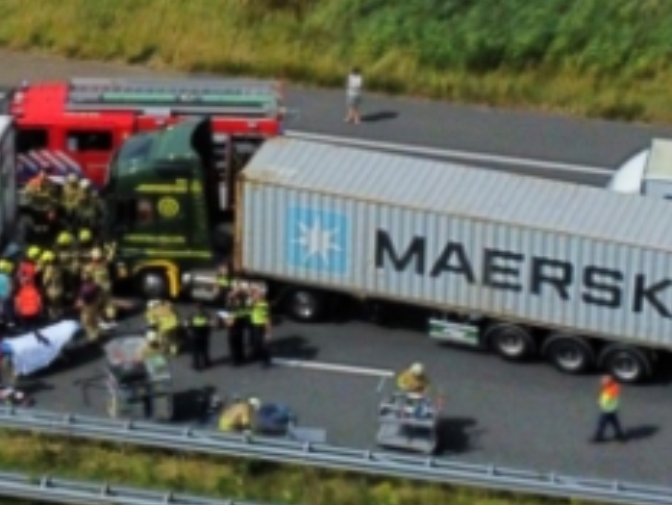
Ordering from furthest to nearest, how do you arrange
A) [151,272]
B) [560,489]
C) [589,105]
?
[589,105]
[151,272]
[560,489]

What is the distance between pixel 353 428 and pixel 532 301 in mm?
3950

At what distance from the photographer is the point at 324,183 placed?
37.0 m

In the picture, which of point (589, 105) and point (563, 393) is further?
point (589, 105)

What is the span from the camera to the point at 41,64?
49349 millimetres

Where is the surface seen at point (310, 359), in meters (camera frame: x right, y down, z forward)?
(-0.44, 1.81, 36.91)

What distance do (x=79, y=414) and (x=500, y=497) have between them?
7.05 meters

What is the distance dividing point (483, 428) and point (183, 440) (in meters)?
5.09

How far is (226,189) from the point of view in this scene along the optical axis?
40.5 m

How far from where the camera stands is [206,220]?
38.2m

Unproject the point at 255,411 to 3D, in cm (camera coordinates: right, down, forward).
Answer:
(-127, 249, 3402)

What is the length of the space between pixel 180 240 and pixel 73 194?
2.59 meters

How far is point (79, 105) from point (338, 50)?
1021 centimetres

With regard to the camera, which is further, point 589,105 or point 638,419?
point 589,105

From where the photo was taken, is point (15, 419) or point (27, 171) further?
point (27, 171)

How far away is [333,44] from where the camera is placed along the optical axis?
50.4 m

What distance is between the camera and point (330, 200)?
121 ft

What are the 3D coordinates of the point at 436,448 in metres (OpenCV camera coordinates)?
(1.57, 3.07, 34.14)

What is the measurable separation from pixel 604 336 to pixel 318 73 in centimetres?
1464

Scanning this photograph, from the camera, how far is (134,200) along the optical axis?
3803 cm

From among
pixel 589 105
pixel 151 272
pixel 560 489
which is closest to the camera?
pixel 560 489

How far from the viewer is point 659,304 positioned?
35.7 metres

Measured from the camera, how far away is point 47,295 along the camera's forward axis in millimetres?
37441
